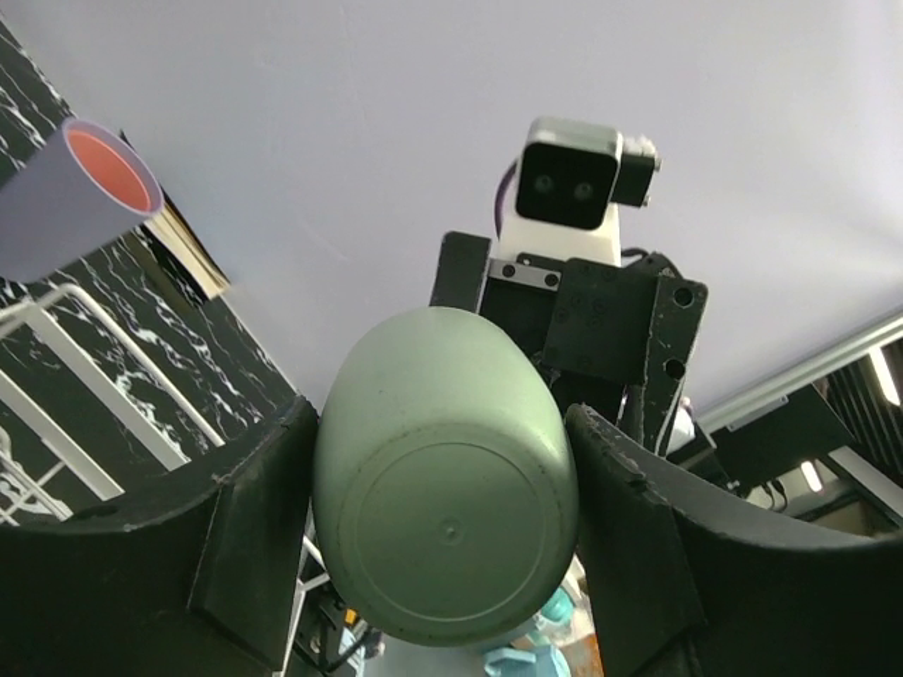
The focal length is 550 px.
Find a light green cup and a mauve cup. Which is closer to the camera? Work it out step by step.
Light green cup: pixel (446, 480), depth ≈ 10.7 cm
Mauve cup: pixel (82, 191), depth ≈ 39.6 cm
Depths: 10.7 < 39.6
Closer: light green cup
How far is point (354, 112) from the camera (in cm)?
73.5
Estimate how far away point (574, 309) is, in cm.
24.2
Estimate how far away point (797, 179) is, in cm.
78.0
